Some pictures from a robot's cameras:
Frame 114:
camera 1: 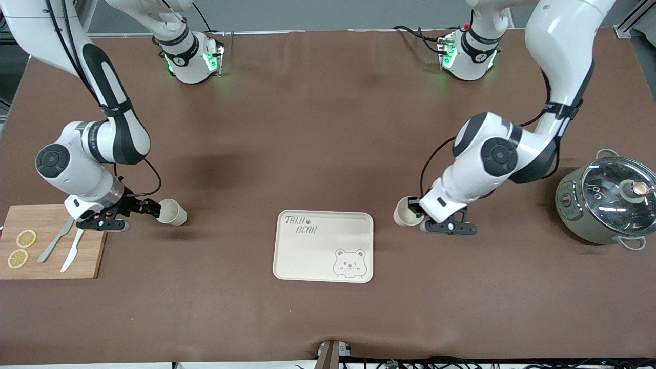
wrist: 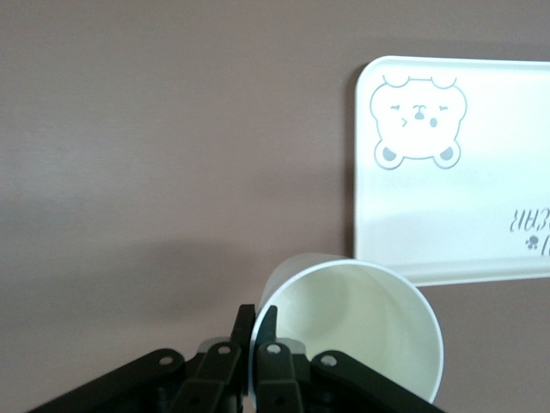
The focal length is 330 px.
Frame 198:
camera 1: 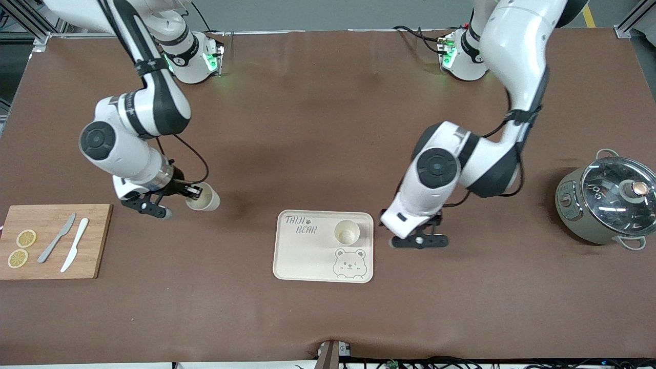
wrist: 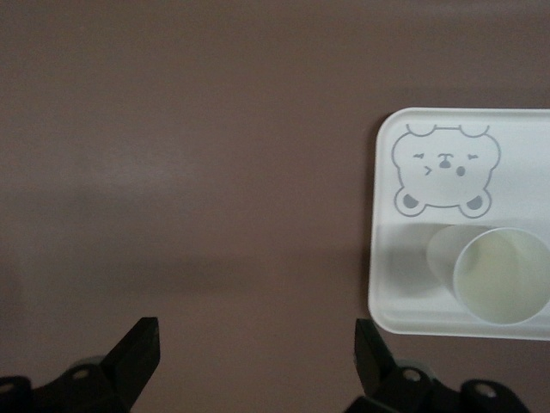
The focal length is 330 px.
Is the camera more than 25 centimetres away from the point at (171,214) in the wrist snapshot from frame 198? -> yes
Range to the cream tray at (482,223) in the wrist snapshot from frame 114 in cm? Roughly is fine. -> approximately 35 centimetres
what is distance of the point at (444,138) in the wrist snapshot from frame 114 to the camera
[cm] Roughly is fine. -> approximately 33 centimetres
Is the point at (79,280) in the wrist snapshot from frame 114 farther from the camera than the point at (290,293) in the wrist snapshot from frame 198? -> no
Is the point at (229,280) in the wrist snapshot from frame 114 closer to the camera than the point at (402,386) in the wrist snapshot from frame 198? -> no
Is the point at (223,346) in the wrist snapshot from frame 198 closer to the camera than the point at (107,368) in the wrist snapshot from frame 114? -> no
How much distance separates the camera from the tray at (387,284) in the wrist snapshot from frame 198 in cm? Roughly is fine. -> approximately 34 centimetres
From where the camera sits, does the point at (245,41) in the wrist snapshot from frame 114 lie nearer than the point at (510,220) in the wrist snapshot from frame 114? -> yes
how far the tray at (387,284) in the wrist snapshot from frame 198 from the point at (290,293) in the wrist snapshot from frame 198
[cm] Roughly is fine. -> approximately 10 centimetres
